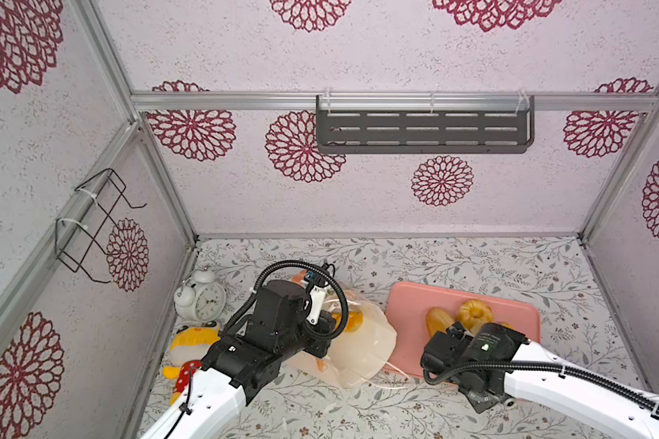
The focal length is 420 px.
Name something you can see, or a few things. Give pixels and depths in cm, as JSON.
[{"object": "white alarm clock", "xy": [203, 299], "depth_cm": 99.9}]
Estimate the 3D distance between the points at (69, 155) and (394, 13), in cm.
67.5
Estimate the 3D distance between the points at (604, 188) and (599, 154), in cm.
10.4
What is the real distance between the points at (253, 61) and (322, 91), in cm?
15.5
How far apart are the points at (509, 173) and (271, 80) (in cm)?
65.1
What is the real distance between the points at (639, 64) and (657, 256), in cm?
43.0
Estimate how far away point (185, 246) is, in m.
1.272
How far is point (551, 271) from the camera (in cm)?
116.2
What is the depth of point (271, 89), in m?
0.944
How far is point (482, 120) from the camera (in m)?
0.955
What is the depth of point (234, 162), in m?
1.093
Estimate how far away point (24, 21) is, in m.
0.677
